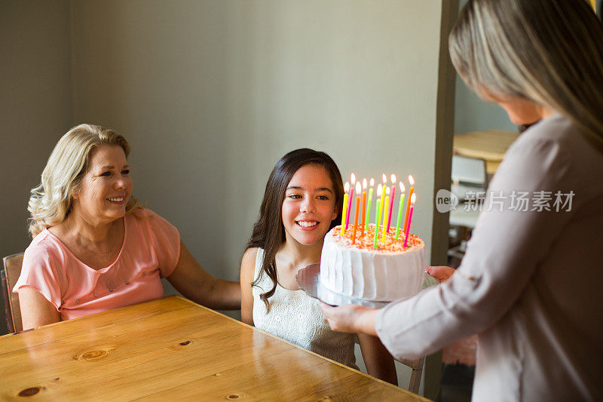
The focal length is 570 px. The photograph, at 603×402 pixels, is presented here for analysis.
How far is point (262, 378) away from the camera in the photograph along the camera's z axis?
4.69 feet

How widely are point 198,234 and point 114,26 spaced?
126 cm

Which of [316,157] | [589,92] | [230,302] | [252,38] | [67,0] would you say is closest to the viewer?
[589,92]

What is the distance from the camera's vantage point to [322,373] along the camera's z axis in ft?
4.78

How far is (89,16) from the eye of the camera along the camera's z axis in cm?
326

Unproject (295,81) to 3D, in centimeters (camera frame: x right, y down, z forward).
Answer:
(-3, -56, 266)

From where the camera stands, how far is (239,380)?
56.0 inches

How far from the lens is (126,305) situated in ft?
6.85

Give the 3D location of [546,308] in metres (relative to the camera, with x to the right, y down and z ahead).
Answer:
(0.40, 0.18, 0.95)

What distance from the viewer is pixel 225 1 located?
9.22ft

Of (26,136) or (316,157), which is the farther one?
(26,136)

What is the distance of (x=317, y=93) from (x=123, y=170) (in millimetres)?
931

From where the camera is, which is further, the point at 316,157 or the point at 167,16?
the point at 167,16

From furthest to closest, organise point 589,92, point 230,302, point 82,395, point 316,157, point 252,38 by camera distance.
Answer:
point 252,38 → point 230,302 → point 316,157 → point 82,395 → point 589,92

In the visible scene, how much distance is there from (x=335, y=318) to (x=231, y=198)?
5.79ft

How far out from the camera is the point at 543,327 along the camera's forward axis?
3.09 feet

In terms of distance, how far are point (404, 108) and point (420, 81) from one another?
128mm

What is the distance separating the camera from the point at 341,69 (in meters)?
2.49

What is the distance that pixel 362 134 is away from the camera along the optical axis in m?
2.46

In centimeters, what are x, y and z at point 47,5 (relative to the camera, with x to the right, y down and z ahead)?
(-140, -108, 316)

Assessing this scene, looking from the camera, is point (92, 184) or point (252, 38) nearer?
point (92, 184)

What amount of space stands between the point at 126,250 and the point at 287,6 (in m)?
1.32

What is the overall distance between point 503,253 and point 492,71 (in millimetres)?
299
